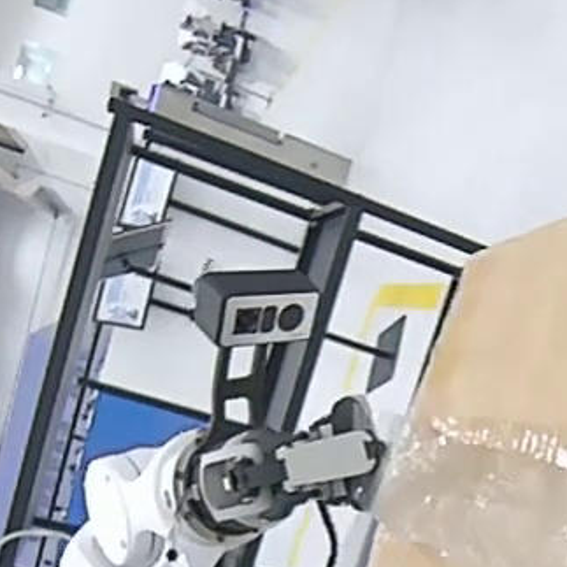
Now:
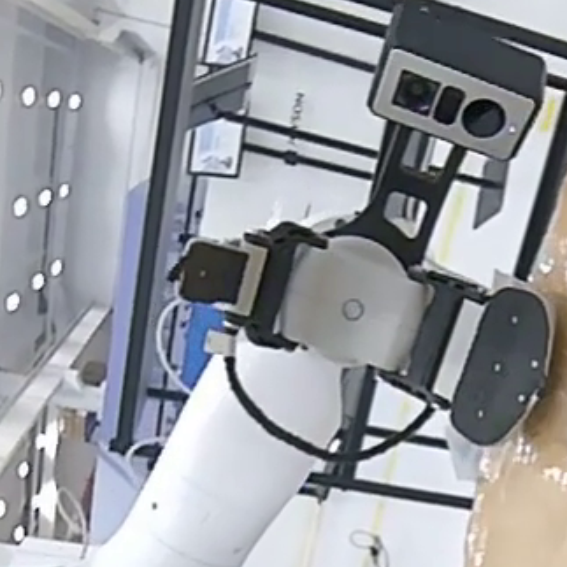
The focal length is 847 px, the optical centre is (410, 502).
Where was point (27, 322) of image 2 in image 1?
out of view
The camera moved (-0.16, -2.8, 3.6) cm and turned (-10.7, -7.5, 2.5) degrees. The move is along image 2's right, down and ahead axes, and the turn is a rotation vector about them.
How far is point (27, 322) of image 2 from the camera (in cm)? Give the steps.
Same point in image 1: out of view, so can't triangulate
Depth ≈ 581.9 cm
